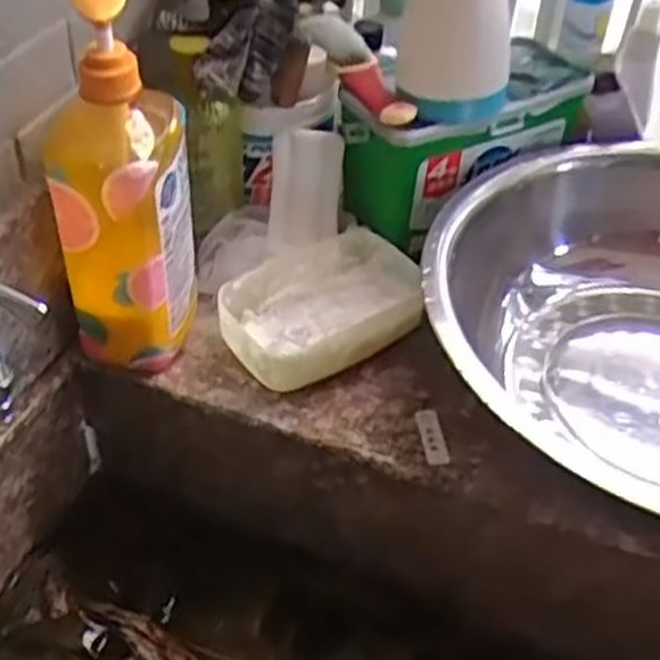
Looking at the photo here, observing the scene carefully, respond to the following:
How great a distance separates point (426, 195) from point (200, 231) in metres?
0.176

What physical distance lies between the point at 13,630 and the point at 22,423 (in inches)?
6.35

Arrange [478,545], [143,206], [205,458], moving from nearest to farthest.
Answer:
1. [143,206]
2. [478,545]
3. [205,458]

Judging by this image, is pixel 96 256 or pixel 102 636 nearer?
pixel 96 256

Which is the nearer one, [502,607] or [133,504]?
[502,607]

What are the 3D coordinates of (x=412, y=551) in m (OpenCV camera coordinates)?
(0.061, 0.164, 0.654)

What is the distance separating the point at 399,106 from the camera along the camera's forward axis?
2.036ft

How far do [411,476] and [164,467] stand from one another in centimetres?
23.0

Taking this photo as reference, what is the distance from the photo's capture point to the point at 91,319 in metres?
0.596

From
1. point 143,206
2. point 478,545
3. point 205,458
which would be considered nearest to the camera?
point 143,206

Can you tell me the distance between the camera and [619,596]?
583 mm

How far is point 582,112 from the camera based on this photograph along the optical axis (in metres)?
0.697

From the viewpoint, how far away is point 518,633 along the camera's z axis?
667 mm

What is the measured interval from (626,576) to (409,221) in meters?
0.296

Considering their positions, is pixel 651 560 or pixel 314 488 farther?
pixel 314 488

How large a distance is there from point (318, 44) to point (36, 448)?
373mm

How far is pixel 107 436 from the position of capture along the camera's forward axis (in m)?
0.713

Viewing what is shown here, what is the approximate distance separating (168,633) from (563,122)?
1.609 feet

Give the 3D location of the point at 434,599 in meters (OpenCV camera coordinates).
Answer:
(0.080, 0.209, 0.684)

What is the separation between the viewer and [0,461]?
0.594m

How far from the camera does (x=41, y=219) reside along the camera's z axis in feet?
1.861

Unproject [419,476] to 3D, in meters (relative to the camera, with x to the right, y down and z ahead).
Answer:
(0.058, 0.095, 0.570)

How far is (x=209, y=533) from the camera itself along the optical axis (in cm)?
72.6
